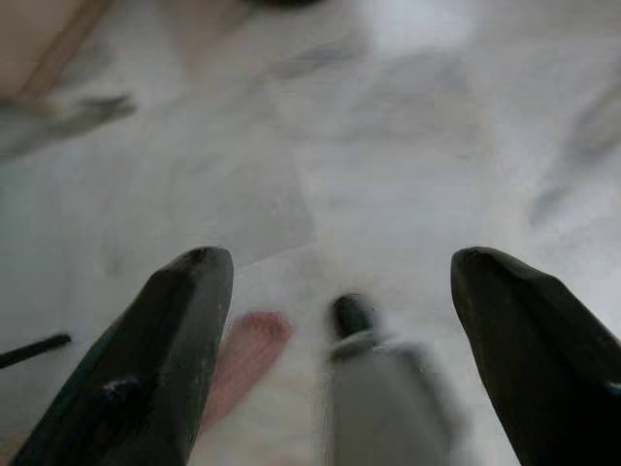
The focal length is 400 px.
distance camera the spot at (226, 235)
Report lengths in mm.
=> 656 millimetres
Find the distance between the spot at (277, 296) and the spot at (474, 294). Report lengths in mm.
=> 551 millimetres
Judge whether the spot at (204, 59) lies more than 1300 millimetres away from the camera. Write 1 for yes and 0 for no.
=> 0
